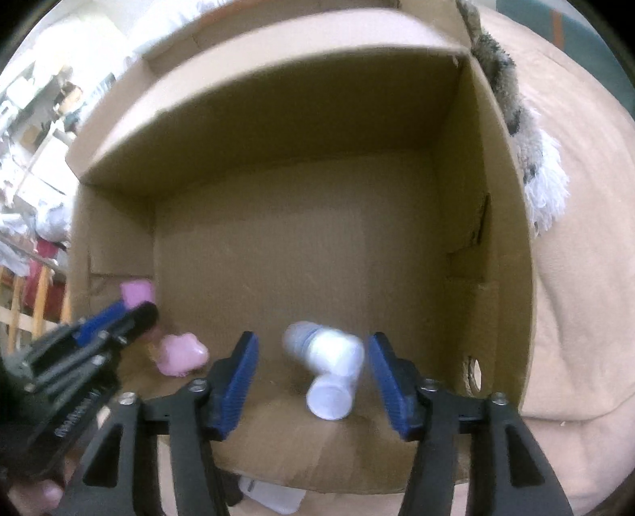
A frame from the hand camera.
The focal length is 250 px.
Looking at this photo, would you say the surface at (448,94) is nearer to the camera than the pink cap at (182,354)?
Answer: yep
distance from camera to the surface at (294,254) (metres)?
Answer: 0.184 metres
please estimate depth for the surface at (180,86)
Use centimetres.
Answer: 11.1 centimetres
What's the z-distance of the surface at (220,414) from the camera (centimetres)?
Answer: 6.1 centimetres
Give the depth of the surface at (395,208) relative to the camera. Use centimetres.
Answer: 16.8 centimetres
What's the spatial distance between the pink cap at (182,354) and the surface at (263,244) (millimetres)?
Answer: 126 millimetres
